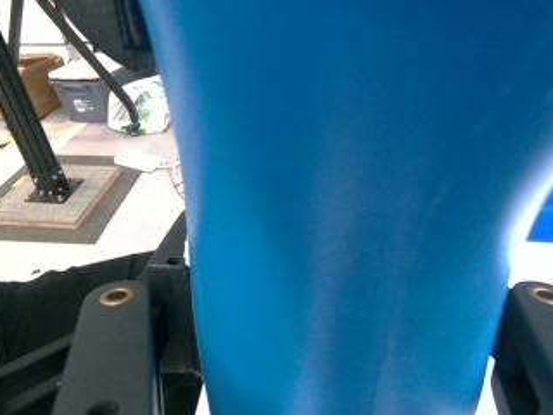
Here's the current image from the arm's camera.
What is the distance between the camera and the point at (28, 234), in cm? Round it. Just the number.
137
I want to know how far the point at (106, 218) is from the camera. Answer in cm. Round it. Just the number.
144
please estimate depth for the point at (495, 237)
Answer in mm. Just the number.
51
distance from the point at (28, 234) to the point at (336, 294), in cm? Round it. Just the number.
162
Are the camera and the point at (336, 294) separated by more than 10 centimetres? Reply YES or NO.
NO.
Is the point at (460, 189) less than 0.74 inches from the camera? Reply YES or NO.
NO.
